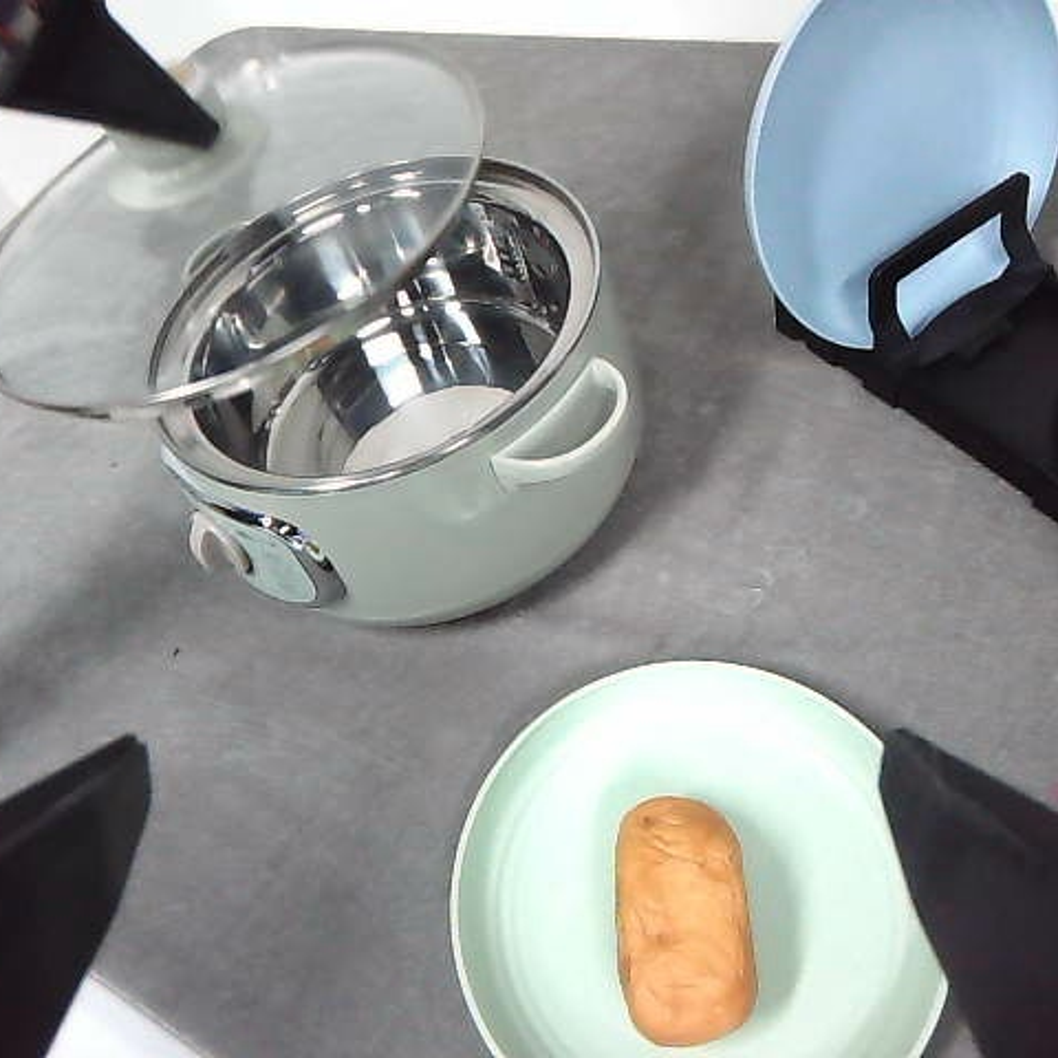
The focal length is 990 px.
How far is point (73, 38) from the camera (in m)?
0.407
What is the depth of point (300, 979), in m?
0.445
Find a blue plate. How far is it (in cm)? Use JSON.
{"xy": [900, 109], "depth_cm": 51.8}
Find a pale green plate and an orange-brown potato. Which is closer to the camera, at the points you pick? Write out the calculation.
Pale green plate: pixel (743, 739), depth ≈ 45.2 cm
Orange-brown potato: pixel (684, 915), depth ≈ 37.2 cm
Depths: 37.2 < 45.2
Closer to the camera: orange-brown potato
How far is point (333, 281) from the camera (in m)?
0.572
